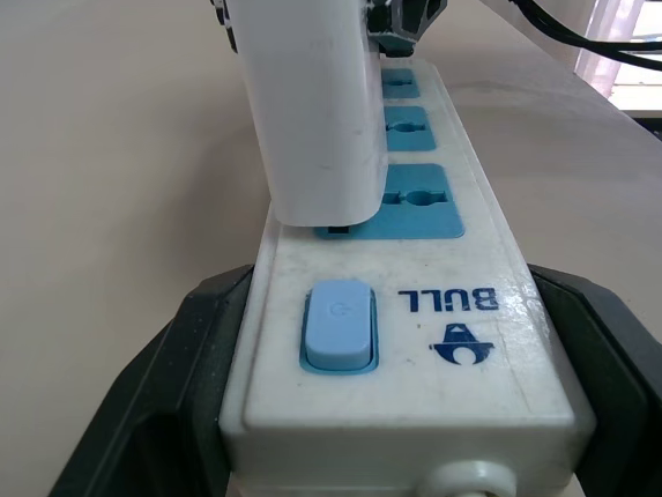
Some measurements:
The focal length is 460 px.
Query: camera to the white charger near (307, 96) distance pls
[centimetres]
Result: 8 centimetres
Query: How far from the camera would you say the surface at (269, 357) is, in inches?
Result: 3 inches
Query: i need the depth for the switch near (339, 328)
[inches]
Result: 3 inches
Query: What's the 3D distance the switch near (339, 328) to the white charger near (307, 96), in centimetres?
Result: 4 centimetres
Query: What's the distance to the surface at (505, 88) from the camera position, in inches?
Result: 10 inches
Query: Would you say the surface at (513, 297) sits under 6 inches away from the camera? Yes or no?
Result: yes
